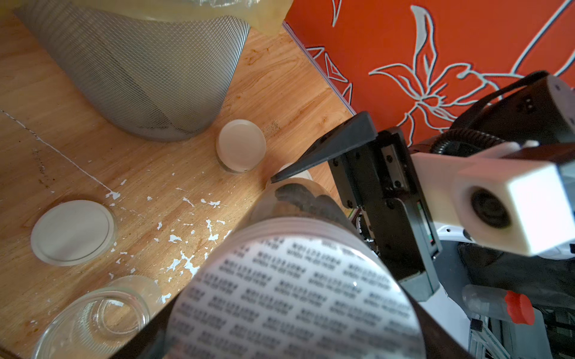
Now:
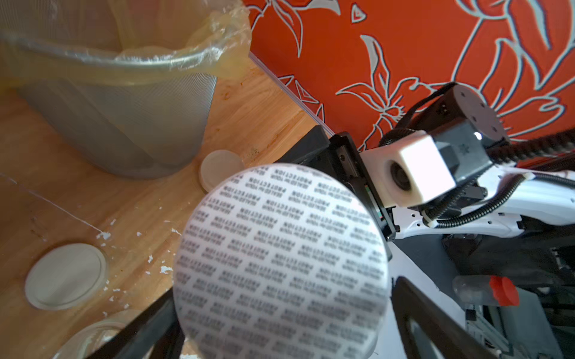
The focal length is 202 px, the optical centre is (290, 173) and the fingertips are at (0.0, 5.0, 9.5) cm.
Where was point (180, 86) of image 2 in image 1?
[208, 31]
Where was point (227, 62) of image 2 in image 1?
[266, 7]
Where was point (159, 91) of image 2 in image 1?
[183, 35]
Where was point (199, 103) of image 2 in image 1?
[225, 59]
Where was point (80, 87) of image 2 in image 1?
[88, 15]
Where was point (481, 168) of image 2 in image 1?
out of view
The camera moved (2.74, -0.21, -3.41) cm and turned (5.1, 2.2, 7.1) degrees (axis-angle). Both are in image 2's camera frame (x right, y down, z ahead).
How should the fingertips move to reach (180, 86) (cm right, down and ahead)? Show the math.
Match in image 1: (208, 31)
Lens distortion: small, but non-square pixels can throw off triangulation
Estimated depth ~ 22.6 cm
Right of the camera ~ -12.4 cm
Down from the camera ~ -9.2 cm
Offset = (right, down, depth) - fingertips = (-12.4, -9.2, 22.6) - (0.0, 5.0, 9.5) = (-12.4, -14.2, 13.1) cm
Between the fingers? no
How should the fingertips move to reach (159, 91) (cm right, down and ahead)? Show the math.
Match in image 1: (183, 35)
Lens distortion: small, but non-square pixels can throw off triangulation
Estimated depth ~ 21.4 cm
Right of the camera ~ -14.0 cm
Down from the camera ~ -8.2 cm
Offset = (right, down, depth) - fingertips = (-14.0, -8.2, 21.4) - (0.0, 5.0, 9.5) = (-14.0, -13.2, 11.9) cm
Between the fingers? no
